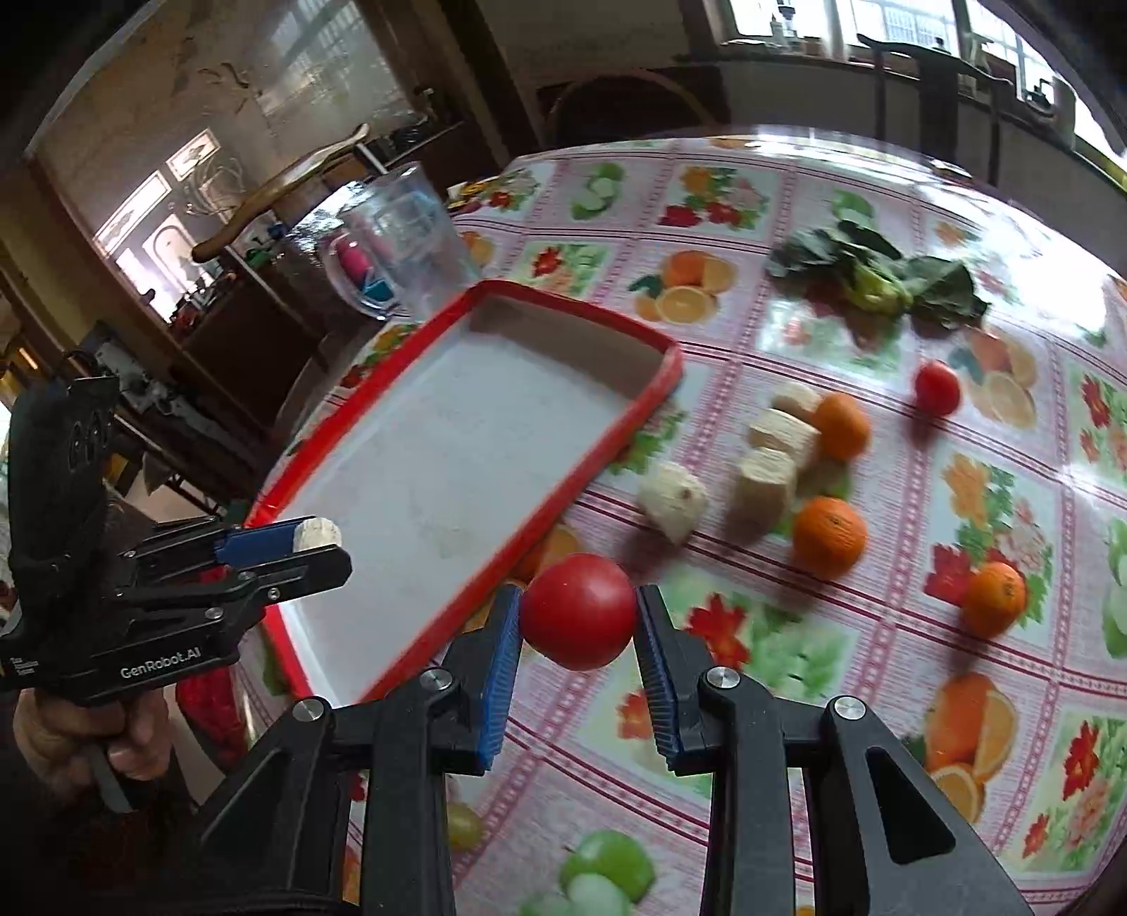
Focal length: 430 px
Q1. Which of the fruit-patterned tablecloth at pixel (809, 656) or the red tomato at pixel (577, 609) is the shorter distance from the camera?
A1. the red tomato

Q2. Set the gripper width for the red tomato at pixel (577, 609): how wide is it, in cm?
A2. 3.0 centimetres

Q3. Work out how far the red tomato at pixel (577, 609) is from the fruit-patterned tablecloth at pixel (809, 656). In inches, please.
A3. 5.0 inches

